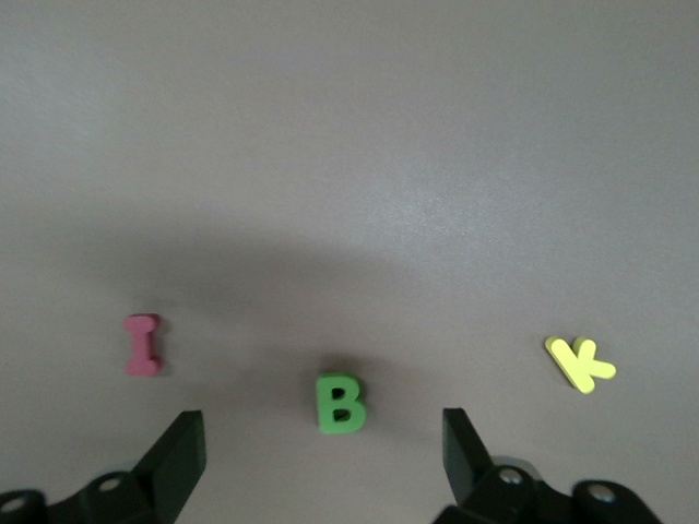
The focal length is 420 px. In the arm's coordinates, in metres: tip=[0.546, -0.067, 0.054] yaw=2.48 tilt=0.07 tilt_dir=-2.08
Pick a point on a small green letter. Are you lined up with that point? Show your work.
Small green letter: pixel (341, 408)
Where the gripper would land: (331, 372)
Gap right in the picture: about 0.005 m
Gap up in the picture: about -0.019 m
Picture right, in the arm's axes = (cos(yaw), sin(yaw)) = (cos(2.48), sin(2.48)) = (-0.789, 0.614)
Picture up, in the arm's axes = (-sin(yaw), cos(yaw)) = (-0.614, -0.789)
Move = gap right * picture right + gap up * picture up = 0.005 * (-0.789, 0.614) + (-0.019) * (-0.614, -0.789) = (0.008, 0.018) m
New position = tip + move = (0.546, -0.067) + (0.008, 0.018) = (0.554, -0.049) m
Length of the move = sqrt(0.008^2 + 0.018^2) = 0.01970 m
Lined up (within 0.02 m)? 0.01970 < 0.02, so yes
